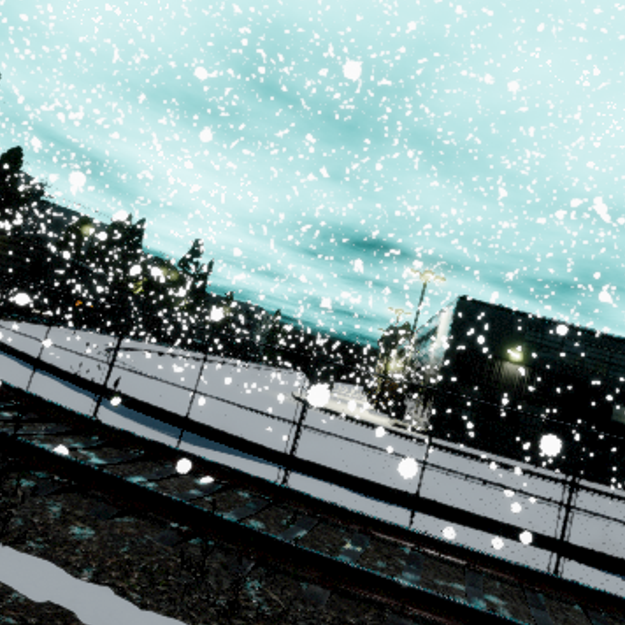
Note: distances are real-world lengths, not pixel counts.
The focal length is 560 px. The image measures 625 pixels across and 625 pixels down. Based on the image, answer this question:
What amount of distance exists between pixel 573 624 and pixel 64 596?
4.83m

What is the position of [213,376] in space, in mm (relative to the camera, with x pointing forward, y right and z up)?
(36885, -6206, -4075)

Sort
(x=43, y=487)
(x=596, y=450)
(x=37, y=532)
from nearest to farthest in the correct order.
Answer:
(x=37, y=532)
(x=43, y=487)
(x=596, y=450)

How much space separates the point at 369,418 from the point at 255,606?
28.4 meters

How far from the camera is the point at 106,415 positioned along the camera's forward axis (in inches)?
461

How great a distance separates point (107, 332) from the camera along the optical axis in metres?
52.3

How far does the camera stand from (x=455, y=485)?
1359 centimetres

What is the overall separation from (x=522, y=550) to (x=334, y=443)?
22.9ft

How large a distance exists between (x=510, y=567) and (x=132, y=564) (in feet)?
14.1

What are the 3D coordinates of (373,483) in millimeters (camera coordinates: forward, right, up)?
(10986, 1217, -3297)

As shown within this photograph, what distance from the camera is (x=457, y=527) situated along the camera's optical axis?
9629 millimetres

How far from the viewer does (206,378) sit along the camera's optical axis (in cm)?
3357

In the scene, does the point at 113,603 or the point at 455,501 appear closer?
the point at 113,603

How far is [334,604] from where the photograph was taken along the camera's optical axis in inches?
184

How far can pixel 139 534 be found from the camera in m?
5.15

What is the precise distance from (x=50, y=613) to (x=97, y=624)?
293 millimetres

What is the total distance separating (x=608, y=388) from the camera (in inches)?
1187

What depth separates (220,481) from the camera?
7.44 meters

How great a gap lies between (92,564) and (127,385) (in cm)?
1222

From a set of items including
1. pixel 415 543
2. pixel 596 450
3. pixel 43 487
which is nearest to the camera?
pixel 43 487

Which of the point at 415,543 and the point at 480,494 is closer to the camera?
the point at 415,543

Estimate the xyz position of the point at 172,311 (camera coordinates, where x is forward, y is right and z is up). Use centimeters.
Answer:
(6609, -1579, 17)

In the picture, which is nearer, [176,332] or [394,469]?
[394,469]
